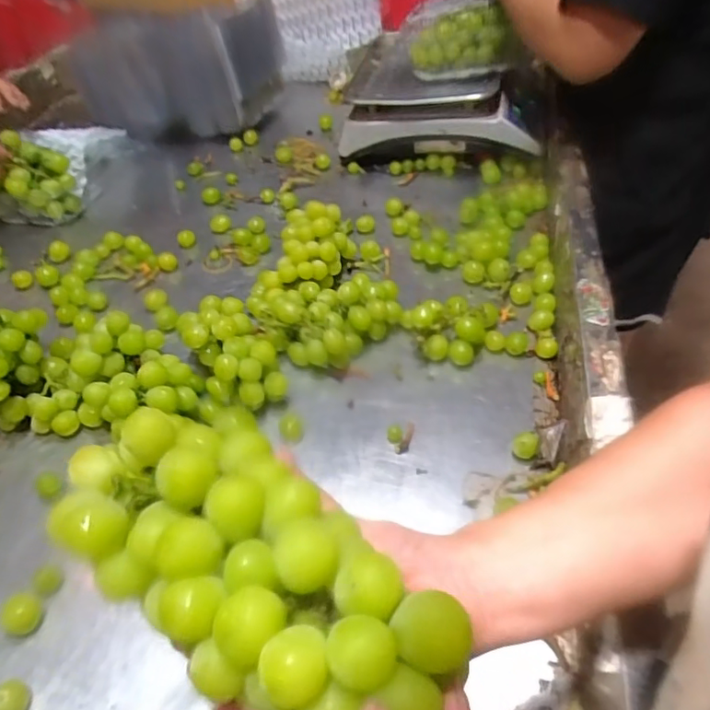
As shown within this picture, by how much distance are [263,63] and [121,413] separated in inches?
28.75

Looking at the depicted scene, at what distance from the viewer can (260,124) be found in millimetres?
990

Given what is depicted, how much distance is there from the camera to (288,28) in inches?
45.29

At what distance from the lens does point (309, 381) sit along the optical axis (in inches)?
24.17

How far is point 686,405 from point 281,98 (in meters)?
0.94

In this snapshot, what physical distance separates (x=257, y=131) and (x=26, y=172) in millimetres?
383

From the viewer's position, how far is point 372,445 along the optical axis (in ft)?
1.80

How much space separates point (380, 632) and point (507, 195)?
28.62 inches

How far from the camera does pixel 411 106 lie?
2.709ft

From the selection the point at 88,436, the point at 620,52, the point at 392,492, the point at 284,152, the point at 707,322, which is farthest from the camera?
the point at 707,322

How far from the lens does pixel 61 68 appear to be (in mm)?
1150

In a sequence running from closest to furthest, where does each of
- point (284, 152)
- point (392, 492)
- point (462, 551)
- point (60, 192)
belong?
1. point (462, 551)
2. point (392, 492)
3. point (60, 192)
4. point (284, 152)

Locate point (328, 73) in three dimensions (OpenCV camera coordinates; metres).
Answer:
(-0.055, -0.577, 1.142)

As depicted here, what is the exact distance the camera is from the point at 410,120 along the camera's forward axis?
842 mm

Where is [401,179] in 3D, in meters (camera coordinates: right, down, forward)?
(0.072, -0.275, 0.875)

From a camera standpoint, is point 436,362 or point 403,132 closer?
point 436,362

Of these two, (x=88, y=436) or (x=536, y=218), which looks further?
(x=536, y=218)

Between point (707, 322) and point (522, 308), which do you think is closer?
point (522, 308)

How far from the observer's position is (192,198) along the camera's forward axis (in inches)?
36.29

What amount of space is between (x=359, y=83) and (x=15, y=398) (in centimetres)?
67.6

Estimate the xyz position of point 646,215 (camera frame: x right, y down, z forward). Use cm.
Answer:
(42.2, -20.1, 81.4)

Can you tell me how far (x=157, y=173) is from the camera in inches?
45.59

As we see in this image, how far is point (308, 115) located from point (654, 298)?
0.71 meters
